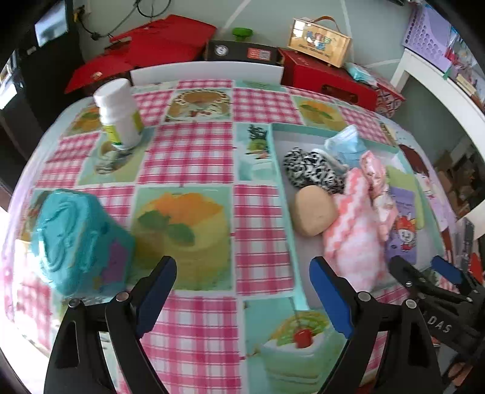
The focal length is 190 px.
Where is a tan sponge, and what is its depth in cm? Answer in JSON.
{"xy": [313, 211], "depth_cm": 16.8}
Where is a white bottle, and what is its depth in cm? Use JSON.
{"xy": [119, 115], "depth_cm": 18.0}
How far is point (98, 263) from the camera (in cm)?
10.1
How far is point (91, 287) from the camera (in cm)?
9.3
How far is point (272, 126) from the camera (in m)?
0.235
